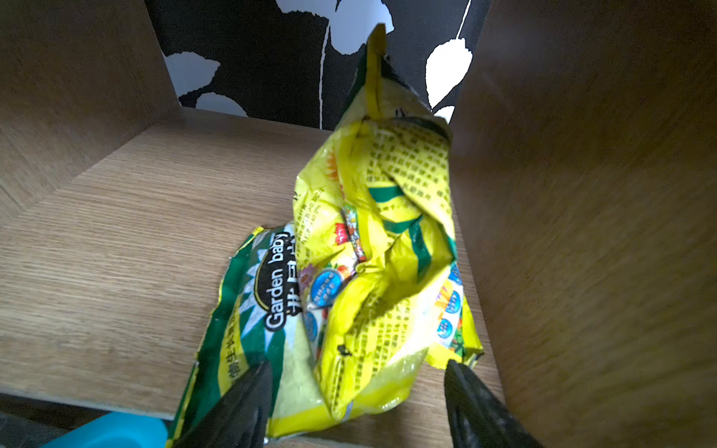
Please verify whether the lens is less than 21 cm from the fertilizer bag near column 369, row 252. yes
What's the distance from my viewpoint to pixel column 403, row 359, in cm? About 7.8 cm.
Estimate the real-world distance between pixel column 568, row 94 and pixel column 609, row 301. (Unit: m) It comes to 0.082 m.
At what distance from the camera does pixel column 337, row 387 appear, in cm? Its depth is about 7.7 cm.
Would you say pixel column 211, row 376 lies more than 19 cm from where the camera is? no
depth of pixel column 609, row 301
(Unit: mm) Approximately 81 mm.
